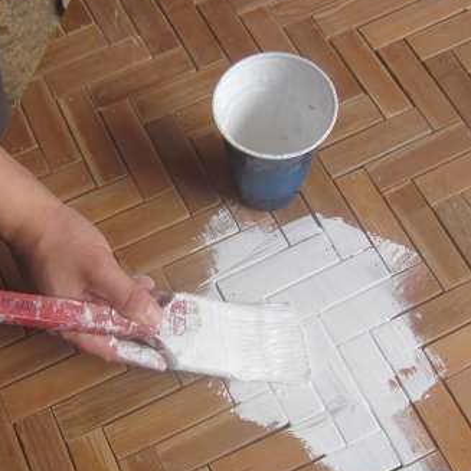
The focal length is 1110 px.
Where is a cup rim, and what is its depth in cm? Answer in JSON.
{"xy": [281, 154], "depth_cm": 69.7}
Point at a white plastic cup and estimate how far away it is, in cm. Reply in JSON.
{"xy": [272, 124], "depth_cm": 73.2}
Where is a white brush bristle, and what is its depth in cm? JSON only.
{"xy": [239, 342], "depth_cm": 67.1}
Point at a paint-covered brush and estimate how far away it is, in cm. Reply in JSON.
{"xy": [173, 337], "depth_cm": 66.1}
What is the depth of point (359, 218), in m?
0.72
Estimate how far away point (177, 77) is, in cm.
76.8
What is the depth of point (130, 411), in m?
0.68
